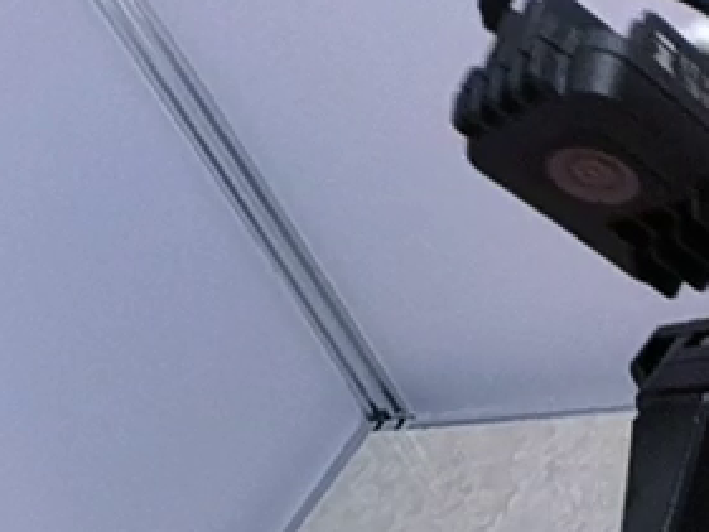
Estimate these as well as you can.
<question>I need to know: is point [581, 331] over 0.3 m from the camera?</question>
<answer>Yes.</answer>
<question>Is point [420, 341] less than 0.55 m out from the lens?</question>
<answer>No.</answer>
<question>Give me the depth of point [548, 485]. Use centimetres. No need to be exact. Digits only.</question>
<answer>68</answer>
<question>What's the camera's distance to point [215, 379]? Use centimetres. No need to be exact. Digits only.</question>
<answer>83</answer>
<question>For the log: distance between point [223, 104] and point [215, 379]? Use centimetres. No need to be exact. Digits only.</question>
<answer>27</answer>
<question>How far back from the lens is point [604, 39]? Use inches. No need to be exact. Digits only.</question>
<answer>5</answer>
